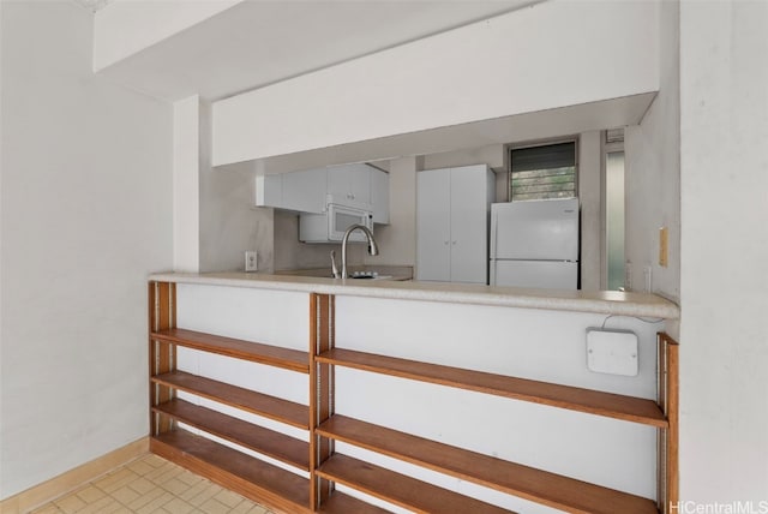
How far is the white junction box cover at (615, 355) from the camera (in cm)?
104.9
